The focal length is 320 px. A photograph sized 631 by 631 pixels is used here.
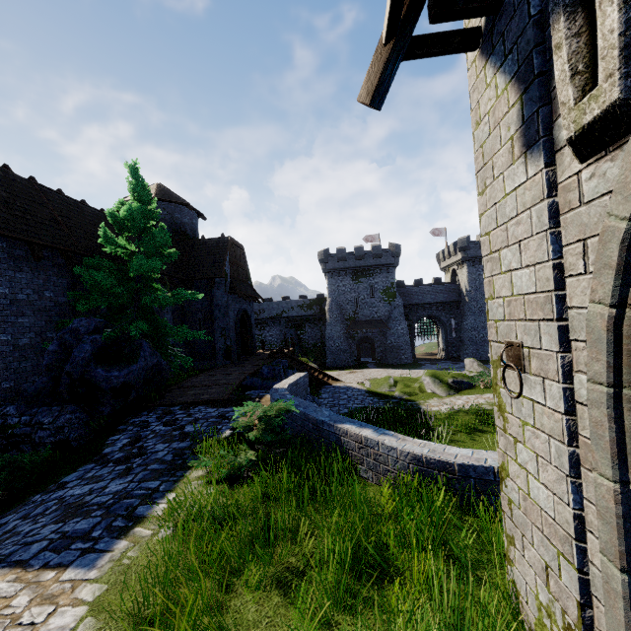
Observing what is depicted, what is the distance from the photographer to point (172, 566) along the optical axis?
3.11 m

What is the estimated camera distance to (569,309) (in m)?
1.85

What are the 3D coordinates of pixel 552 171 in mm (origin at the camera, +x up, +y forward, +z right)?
(864, 1887, 1418)

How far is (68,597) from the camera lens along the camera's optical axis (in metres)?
3.17

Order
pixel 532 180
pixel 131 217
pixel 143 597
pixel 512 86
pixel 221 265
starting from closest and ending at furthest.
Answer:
1. pixel 532 180
2. pixel 512 86
3. pixel 143 597
4. pixel 131 217
5. pixel 221 265

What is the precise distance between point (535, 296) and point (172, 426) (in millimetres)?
9029

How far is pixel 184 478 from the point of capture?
555cm

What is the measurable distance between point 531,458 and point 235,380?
13776 millimetres

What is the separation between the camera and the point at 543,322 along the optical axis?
2.02 m

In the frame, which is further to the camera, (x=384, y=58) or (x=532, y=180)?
(x=384, y=58)

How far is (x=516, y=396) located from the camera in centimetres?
233

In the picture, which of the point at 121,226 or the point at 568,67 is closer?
the point at 568,67

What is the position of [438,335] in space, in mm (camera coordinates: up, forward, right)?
(-3321, 51844, 20170)

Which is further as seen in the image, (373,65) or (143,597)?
(143,597)

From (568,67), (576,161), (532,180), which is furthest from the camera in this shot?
(532,180)

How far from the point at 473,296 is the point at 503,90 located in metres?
46.8

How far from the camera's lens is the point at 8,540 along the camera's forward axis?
179 inches

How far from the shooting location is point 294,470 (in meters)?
4.98

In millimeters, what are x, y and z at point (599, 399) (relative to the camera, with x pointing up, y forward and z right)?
(-357, 1335, 1204)

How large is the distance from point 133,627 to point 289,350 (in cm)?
2583

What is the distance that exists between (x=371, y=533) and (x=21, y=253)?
1359 cm

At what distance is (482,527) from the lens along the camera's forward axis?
3754 millimetres

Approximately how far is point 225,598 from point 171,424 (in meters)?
6.47
